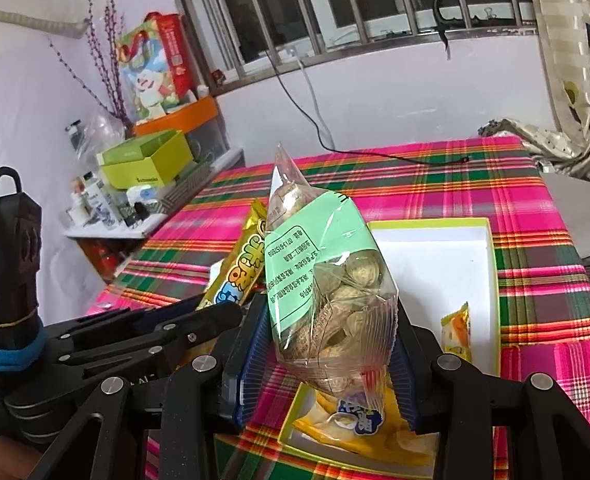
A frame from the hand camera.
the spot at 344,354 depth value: 10.2 cm.
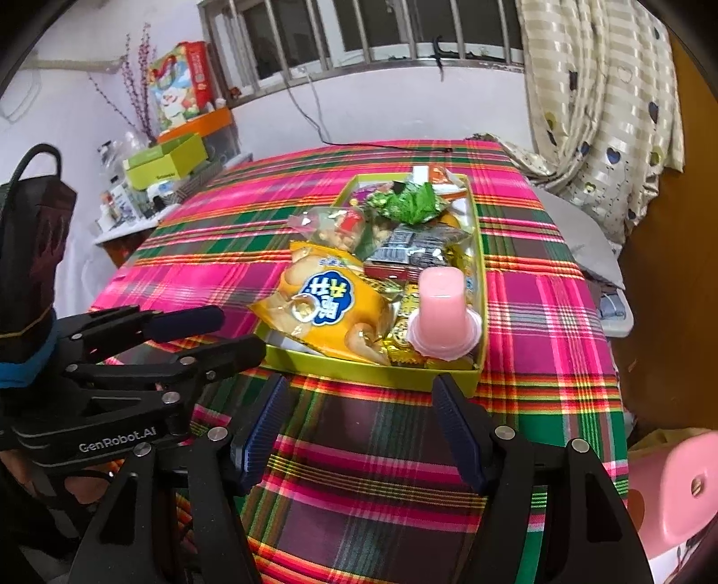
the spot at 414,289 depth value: 19.5 cm.
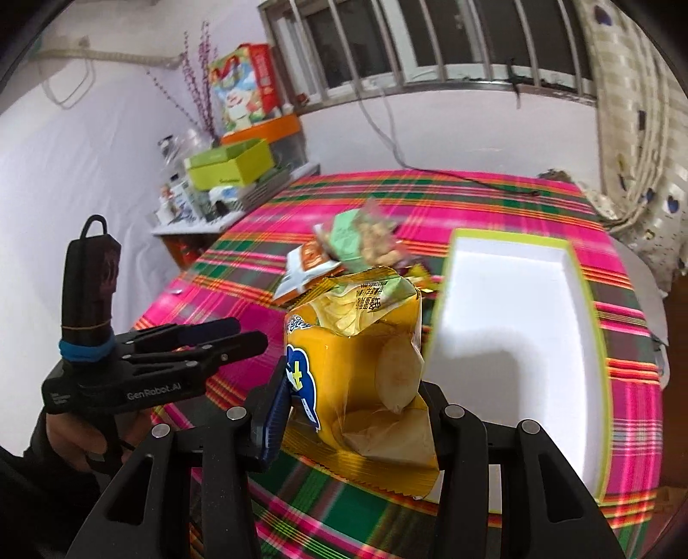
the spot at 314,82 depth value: 75.0 cm.
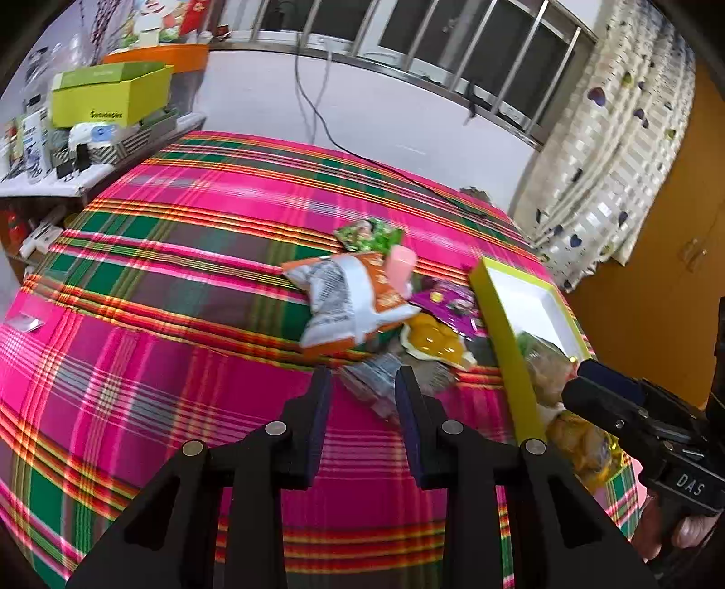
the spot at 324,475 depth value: 14.2 cm.
